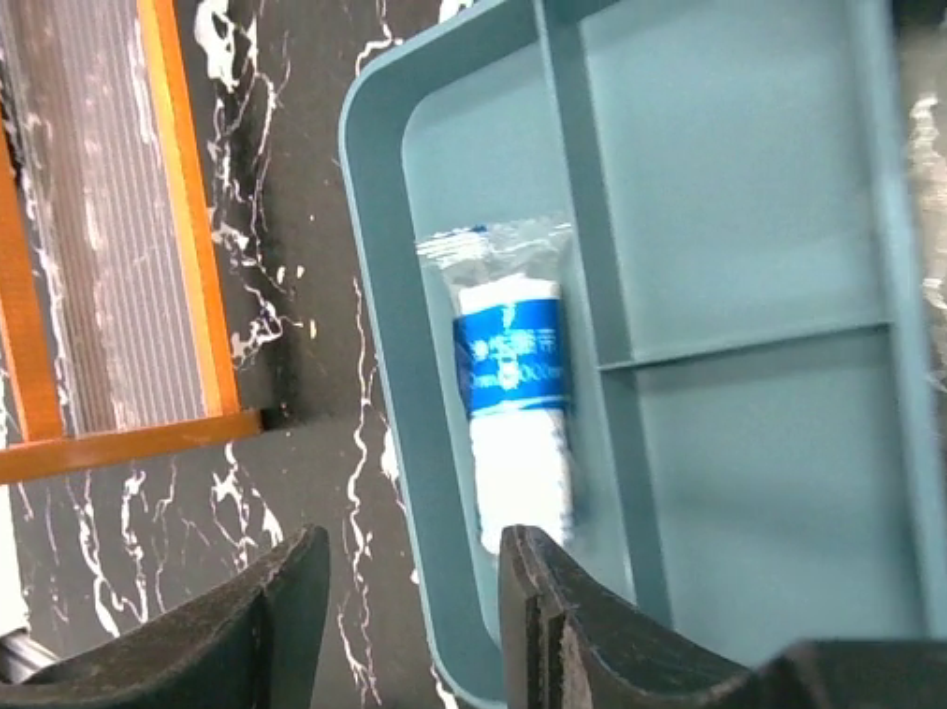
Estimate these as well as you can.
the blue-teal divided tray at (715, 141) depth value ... 0.200m
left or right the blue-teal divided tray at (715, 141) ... right
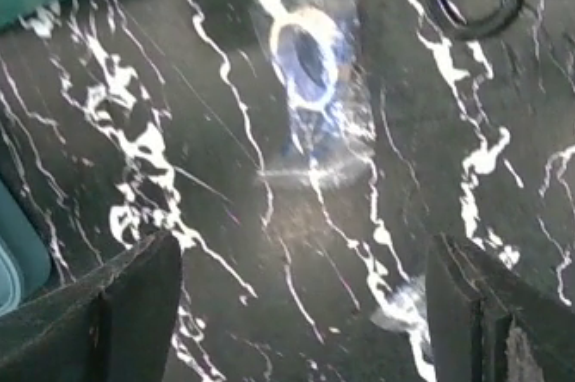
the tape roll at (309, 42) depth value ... 0.262m
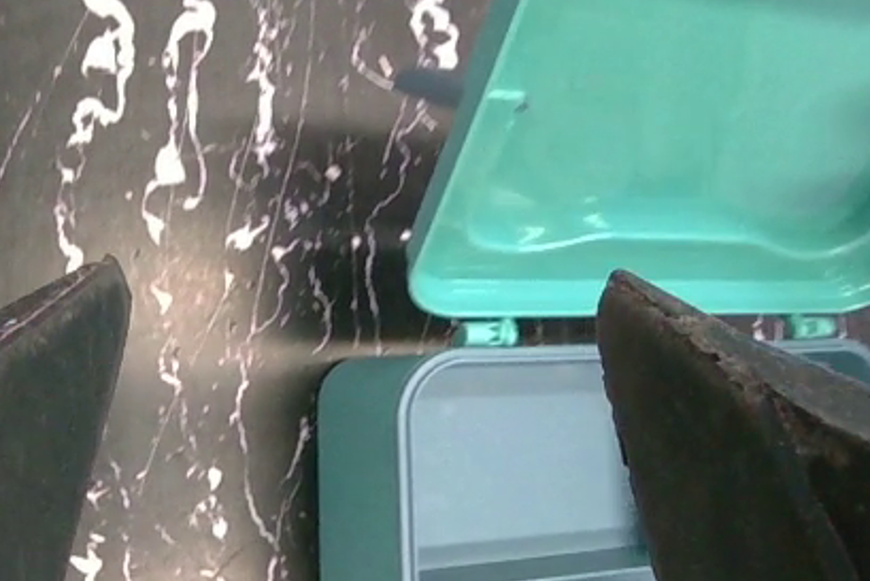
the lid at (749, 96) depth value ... 0.271m
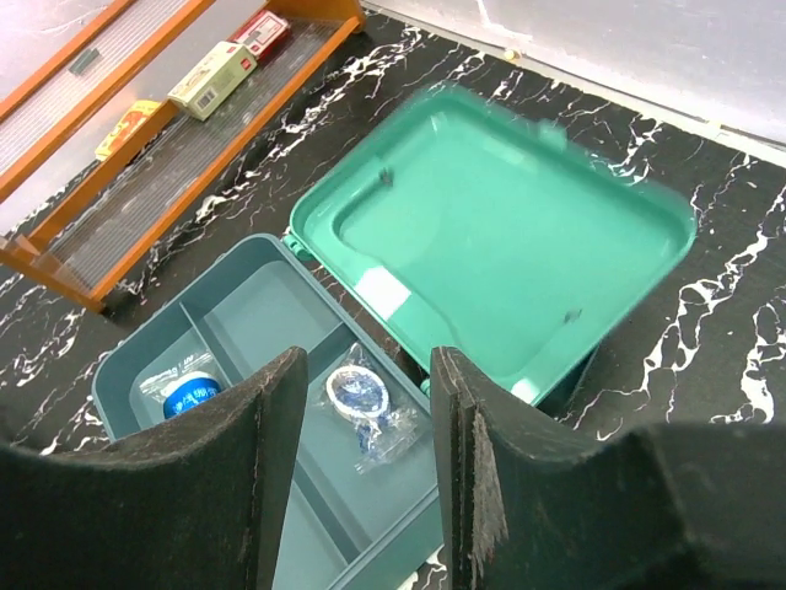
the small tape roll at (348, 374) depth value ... 0.273m
